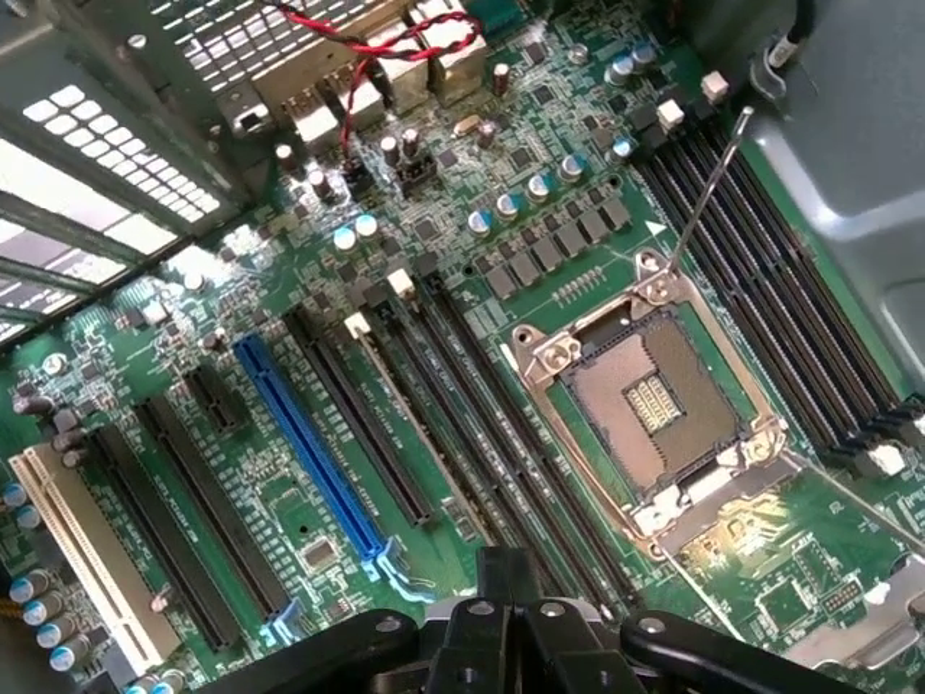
<question>the open CPU socket, width</question>
<answer>About 7.7 centimetres</answer>
